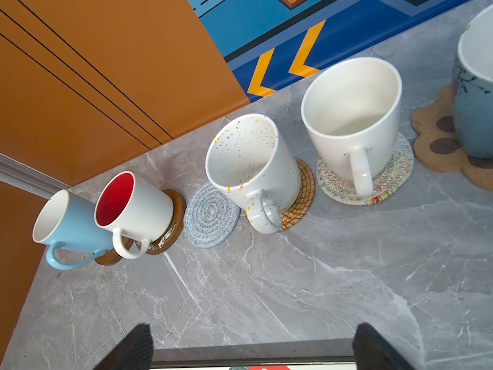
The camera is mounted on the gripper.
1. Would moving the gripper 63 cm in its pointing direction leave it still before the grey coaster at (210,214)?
No.
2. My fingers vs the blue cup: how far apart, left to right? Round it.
28 cm to the left.
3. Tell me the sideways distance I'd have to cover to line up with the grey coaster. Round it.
7 cm to the left.
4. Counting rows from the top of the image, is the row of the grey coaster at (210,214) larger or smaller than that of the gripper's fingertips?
Smaller.
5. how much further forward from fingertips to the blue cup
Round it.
25 cm.
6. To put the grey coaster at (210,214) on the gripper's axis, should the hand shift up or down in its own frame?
Down.
